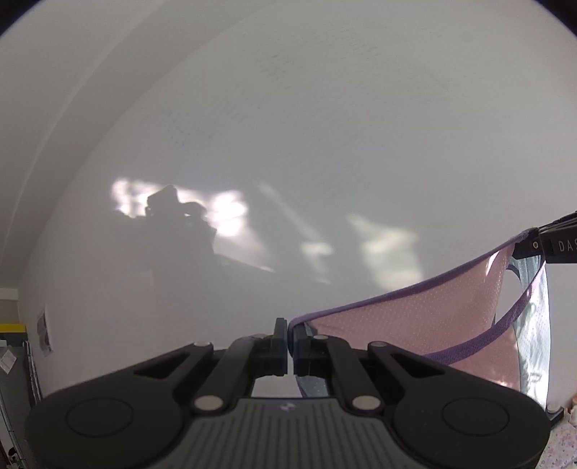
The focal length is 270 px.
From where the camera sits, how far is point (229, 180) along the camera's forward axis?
0.75m

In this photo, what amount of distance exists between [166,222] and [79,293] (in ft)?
2.59

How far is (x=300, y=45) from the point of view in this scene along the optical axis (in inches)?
27.58

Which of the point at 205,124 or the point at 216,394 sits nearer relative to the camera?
the point at 216,394

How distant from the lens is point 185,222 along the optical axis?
79.8cm

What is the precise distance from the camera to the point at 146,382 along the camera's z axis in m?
0.06

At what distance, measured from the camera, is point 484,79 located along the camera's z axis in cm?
47.0

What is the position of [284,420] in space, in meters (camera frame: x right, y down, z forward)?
(-0.001, 0.037, 0.054)

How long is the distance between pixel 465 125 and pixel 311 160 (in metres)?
0.42

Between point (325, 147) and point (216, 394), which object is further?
point (325, 147)

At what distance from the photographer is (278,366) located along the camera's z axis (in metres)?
0.10

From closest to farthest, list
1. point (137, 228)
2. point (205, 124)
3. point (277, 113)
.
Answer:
point (277, 113) < point (205, 124) < point (137, 228)

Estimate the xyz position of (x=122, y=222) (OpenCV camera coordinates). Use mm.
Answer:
(-681, -160, 945)

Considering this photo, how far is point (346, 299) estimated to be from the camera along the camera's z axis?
59.6 centimetres

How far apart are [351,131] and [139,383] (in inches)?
27.44

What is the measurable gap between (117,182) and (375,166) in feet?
3.49

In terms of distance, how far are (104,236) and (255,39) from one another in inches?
41.45

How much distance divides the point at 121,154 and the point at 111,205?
0.827 feet

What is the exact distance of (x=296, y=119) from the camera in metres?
0.68

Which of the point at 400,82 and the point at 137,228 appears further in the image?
the point at 137,228

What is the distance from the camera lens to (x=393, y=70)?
22.81 inches

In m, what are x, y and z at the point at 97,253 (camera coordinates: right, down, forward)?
(-0.891, -0.036, 1.020)

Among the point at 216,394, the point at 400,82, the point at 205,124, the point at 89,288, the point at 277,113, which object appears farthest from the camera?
the point at 89,288
